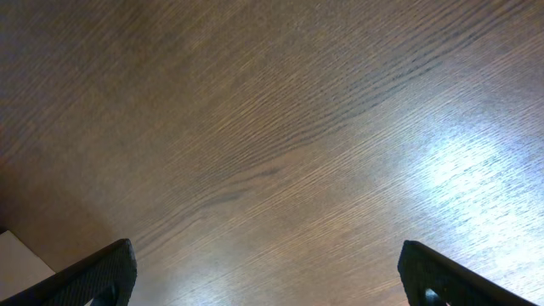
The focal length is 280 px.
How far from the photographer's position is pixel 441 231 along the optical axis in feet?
0.923

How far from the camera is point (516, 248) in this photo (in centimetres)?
28.1

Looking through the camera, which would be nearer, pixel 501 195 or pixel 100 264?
pixel 100 264

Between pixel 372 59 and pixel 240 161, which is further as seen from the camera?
pixel 240 161

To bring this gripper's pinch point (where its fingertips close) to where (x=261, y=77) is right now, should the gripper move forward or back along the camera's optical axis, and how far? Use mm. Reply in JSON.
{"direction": "forward", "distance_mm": 148}

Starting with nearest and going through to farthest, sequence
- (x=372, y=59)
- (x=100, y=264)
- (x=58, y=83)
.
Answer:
1. (x=100, y=264)
2. (x=372, y=59)
3. (x=58, y=83)

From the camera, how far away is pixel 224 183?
282mm

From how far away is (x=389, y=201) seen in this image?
0.899ft

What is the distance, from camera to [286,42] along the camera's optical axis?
9.09 inches

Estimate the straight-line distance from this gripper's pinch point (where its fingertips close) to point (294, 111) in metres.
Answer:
0.173

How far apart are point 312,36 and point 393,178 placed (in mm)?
152

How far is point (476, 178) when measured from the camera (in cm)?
25.9

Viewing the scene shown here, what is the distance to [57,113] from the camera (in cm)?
27.1

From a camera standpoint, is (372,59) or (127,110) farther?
(127,110)

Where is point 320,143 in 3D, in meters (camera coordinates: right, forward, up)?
(0.048, 0.259, 0.008)

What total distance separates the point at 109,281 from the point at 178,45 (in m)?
0.209

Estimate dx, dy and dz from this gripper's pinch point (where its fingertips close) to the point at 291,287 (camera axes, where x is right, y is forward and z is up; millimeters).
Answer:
(27, 229, -125)

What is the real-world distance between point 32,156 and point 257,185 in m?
0.242

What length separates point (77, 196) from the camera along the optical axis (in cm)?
30.3

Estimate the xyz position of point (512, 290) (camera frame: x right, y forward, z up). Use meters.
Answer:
(0.266, 0.299, -0.151)

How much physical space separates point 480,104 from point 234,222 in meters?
0.257

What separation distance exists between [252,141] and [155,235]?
0.529 ft

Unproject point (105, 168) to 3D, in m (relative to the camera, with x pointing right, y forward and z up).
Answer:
(-0.172, 0.288, -0.018)

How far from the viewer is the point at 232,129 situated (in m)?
0.262

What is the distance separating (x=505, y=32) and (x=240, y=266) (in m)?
0.331

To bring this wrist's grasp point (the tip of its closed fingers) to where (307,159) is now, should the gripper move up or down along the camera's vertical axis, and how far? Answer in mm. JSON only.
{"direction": "up", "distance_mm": 28}

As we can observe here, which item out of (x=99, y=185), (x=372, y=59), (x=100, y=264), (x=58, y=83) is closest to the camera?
(x=100, y=264)
